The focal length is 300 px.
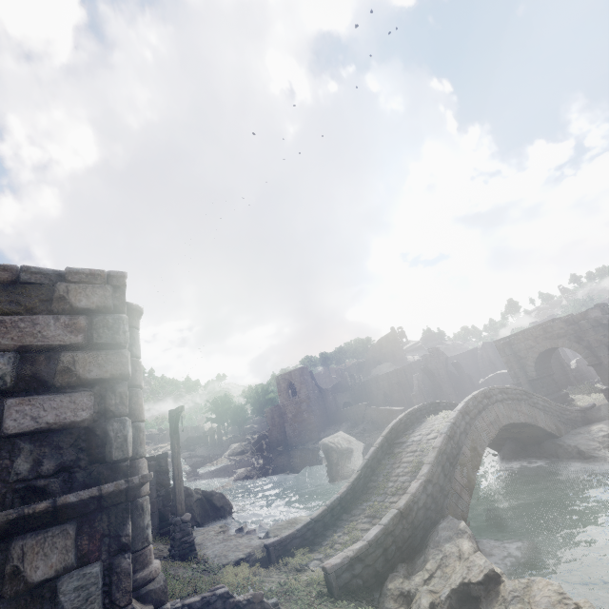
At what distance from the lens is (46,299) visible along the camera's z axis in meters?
5.26

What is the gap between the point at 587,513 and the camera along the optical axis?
11.7 meters

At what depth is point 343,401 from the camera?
52906 mm

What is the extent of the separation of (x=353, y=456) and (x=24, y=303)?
104 ft

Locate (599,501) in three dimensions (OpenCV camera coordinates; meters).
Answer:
(12.10, 8.11, 12.51)

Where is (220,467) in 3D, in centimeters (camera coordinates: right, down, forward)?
(-1308, 2536, 4731)

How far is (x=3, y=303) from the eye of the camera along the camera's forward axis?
4934mm

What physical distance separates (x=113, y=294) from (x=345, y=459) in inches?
1183

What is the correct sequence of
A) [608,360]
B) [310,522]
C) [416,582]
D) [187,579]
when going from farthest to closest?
[608,360] → [310,522] → [187,579] → [416,582]

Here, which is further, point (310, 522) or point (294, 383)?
point (294, 383)

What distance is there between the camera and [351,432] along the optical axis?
41.9 m

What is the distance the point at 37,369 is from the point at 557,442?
20101mm

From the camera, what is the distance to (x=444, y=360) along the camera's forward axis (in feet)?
128

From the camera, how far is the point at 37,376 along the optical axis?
470cm

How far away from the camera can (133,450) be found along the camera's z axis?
5457 millimetres

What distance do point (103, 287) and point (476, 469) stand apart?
1326 cm

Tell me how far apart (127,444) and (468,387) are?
1667 inches

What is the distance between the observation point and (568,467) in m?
14.0

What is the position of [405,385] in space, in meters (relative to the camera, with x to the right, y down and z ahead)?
(15.82, 12.70, 47.53)

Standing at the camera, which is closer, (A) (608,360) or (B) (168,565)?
(B) (168,565)

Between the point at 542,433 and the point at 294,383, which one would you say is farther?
the point at 294,383

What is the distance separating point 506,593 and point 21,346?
9.60 metres

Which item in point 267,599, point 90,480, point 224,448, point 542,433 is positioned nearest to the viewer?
point 90,480
